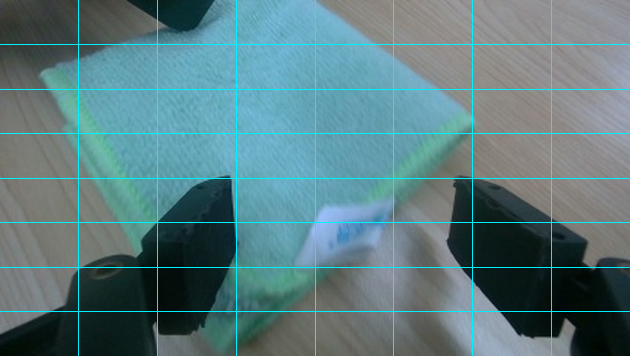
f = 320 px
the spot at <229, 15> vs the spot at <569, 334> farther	The spot at <229, 15>.
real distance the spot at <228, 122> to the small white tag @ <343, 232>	0.054 metres.
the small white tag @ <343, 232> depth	0.105 metres.
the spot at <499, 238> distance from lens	0.073 metres.
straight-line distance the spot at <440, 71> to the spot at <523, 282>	0.116 metres.
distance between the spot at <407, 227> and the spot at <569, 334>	0.055 metres.
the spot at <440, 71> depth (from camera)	0.155 metres.
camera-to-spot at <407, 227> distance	0.123 metres.
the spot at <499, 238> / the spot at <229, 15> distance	0.135 metres.
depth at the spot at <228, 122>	0.110 metres.
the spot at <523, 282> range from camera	0.067 metres.
